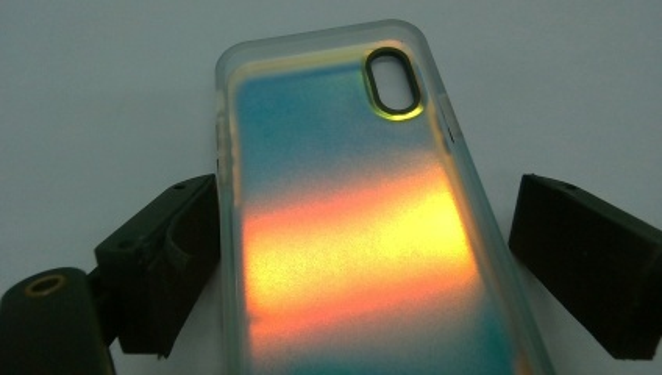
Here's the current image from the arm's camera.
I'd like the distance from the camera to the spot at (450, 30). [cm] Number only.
13.9
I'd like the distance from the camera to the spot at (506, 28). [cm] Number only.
13.8
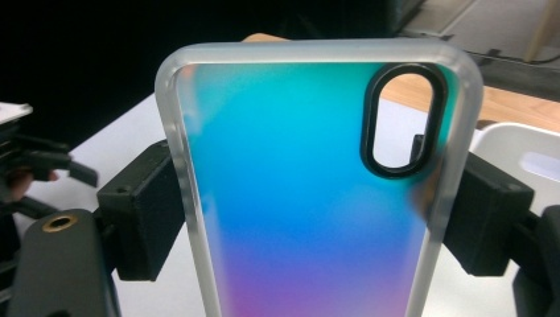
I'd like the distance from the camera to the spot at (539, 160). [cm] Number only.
21.7
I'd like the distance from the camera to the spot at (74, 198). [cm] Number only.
45.4
